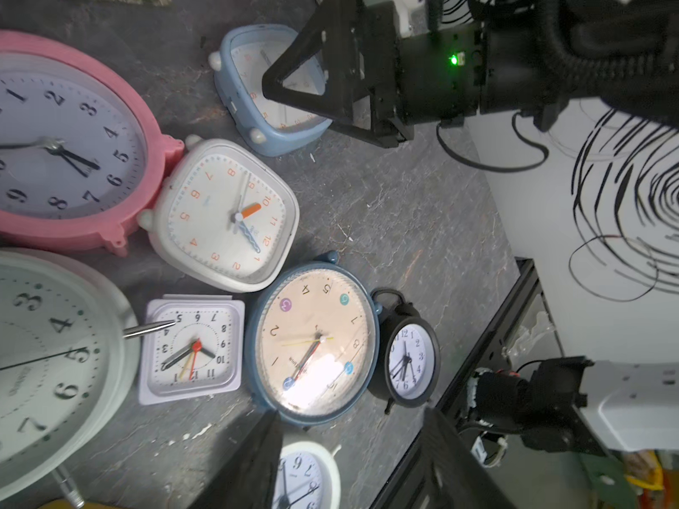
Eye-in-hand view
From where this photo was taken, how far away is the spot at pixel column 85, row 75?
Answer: 6.9 in.
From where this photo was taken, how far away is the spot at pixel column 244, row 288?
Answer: 8.1 in.
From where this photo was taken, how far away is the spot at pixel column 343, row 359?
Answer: 10.1 in.
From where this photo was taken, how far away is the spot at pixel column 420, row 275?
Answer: 14.6 in.
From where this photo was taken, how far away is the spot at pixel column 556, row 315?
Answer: 22.7 in.
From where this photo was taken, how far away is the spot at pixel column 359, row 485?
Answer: 11.1 in.
